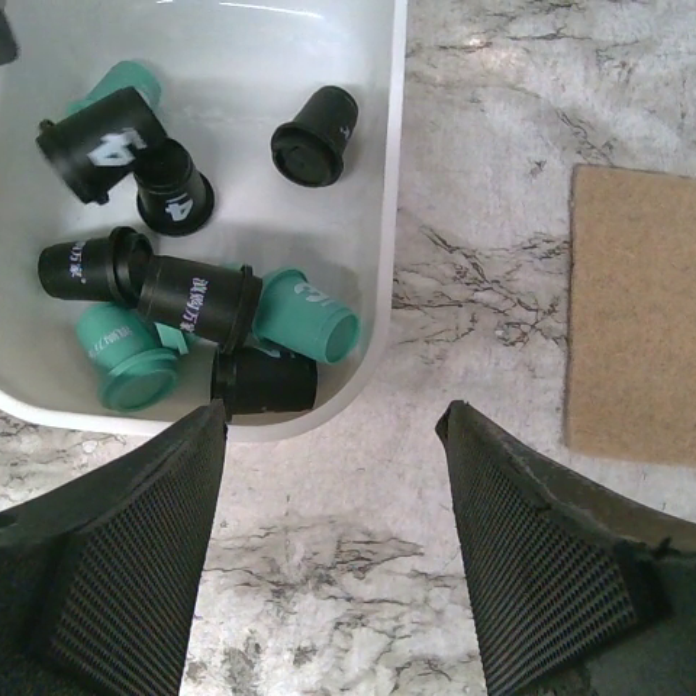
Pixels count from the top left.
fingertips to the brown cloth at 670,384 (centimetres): 20.4
